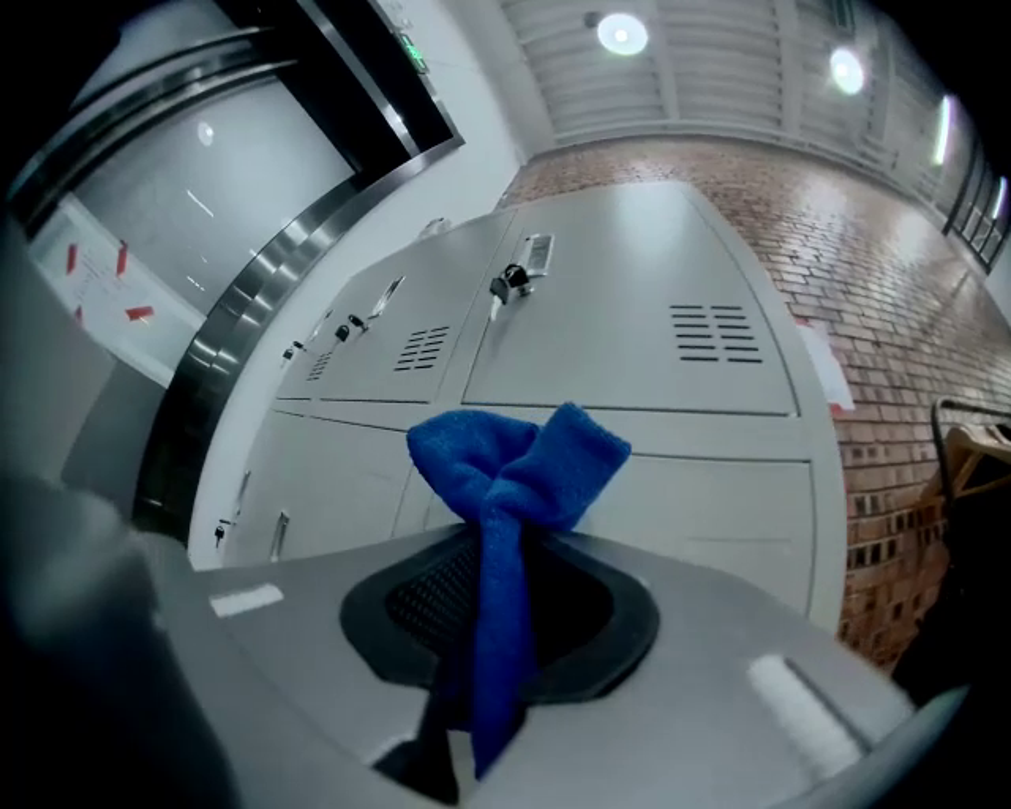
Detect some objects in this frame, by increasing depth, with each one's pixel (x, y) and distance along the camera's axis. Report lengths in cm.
- grey metal locker: [642, 304], 18.4 cm
- grey metal locker: [318, 487], 23.7 cm
- grey metal locker: [403, 354], 28.2 cm

